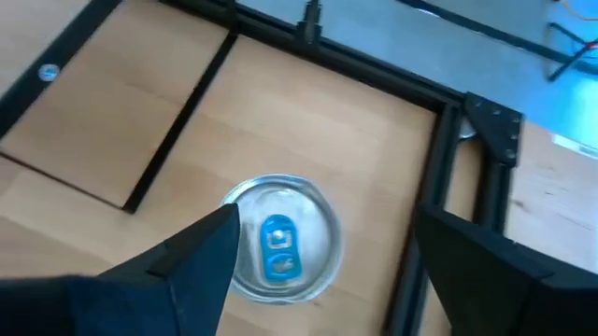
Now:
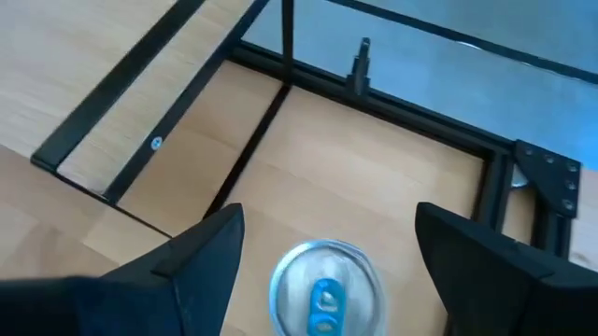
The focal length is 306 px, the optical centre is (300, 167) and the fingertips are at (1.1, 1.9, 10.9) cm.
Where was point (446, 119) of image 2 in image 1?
[399, 71]
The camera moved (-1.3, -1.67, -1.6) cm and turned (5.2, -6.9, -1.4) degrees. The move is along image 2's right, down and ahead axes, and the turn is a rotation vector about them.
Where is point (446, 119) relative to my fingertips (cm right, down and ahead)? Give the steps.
Same point in image 1: (399, 71)
Lens distortion: small
With the camera's turn undone = (399, 71) rotated by (-5.2, 6.9, 1.4) degrees = (441, 100)
Parallax in y = 100 - 119 = -19 px
Pixels from centre = 100 - 167 = -67 px
Depth = (focal length * move down - pixels from centre * move ahead) / parallax = (306 * (-1.67) - (-67) * (-1.6)) / (-19) = (-511.02 - 107.2) / (-19) = -618.22 / (-19) = 32.5 cm
Right of the camera = (x - centre x) * depth / focal length = (446 - 300) * 32.5 / 306 = 15.5 cm
Down from the camera = (y - centre y) * depth / focal length = (119 - 167) * 32.5 / 306 = -5.1 cm
From the fingertips = (right, down, depth) - fingertips = (15.5, -5.1, 32.5) - (1.1, 1.9, 10.9) = (14.4, -7.0, 21.6) cm
Between the fingers? no
